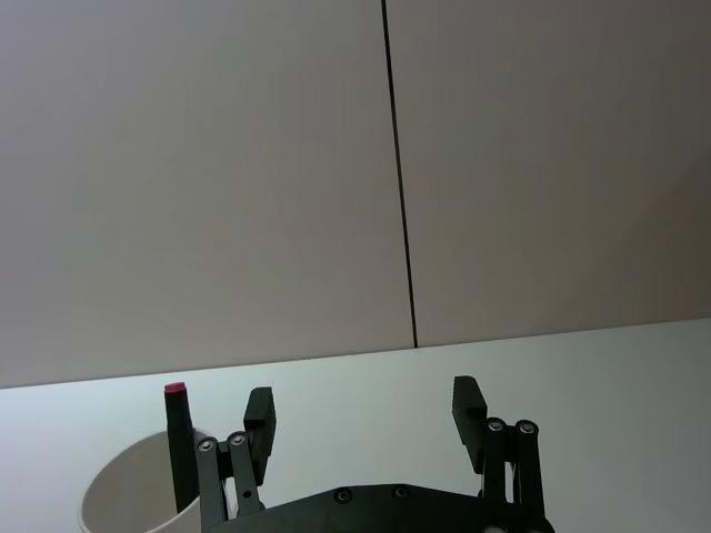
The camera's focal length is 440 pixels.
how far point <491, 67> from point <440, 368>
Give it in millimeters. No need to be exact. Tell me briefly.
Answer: Around 337 mm, point to point.
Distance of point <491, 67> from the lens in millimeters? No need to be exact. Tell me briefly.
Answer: 432 mm.
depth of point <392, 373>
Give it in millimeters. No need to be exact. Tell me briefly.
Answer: Estimated at 534 mm.
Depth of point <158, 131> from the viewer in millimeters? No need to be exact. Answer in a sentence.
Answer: I'd say 471 mm.
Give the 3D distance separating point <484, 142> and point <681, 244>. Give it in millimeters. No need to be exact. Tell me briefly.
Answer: Around 263 mm.
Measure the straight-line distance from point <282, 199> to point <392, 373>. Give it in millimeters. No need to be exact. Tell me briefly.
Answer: Looks like 246 mm.
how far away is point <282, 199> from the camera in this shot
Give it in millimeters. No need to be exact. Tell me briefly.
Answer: Maybe 498 mm.
